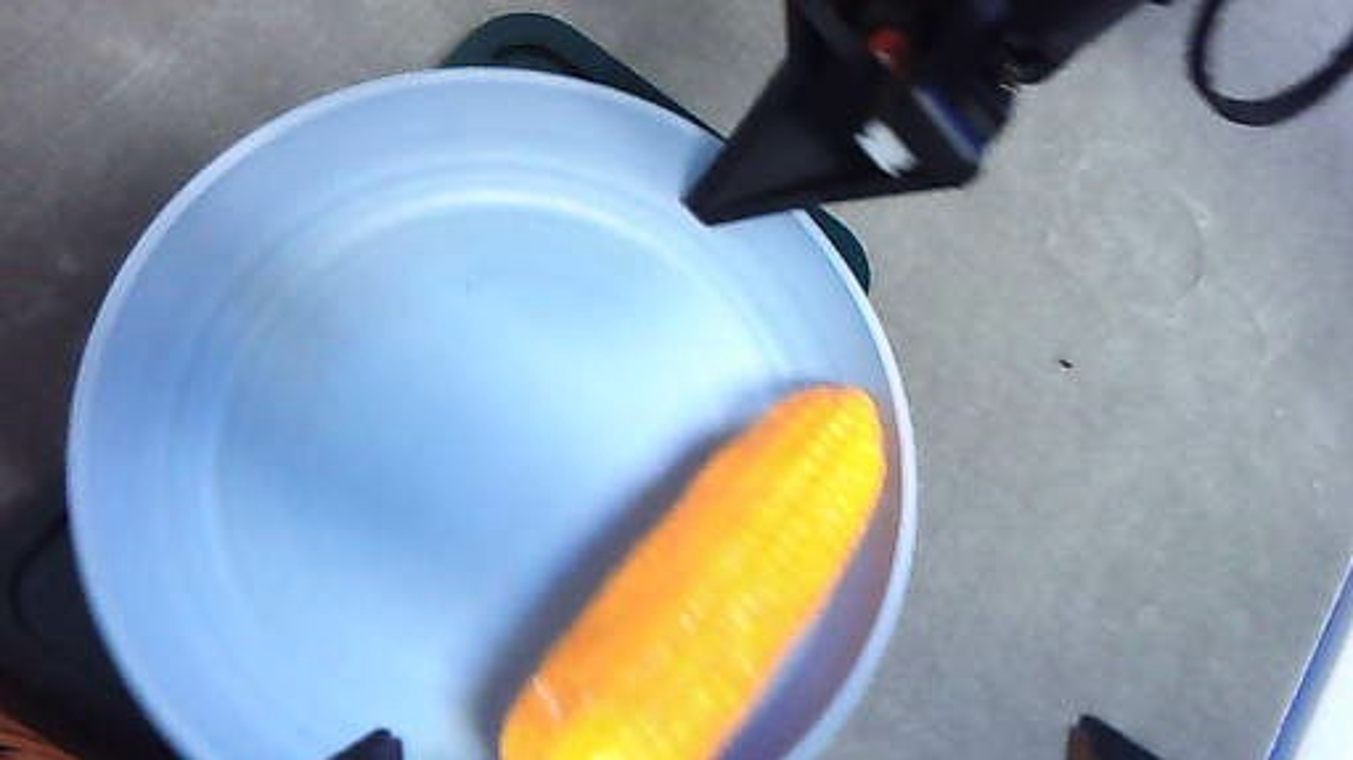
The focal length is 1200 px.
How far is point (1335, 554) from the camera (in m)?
0.444
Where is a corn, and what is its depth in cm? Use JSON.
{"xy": [697, 618], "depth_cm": 30.6}
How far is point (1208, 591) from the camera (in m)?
0.429
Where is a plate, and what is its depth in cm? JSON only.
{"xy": [377, 440], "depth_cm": 33.7}
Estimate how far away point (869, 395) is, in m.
0.365
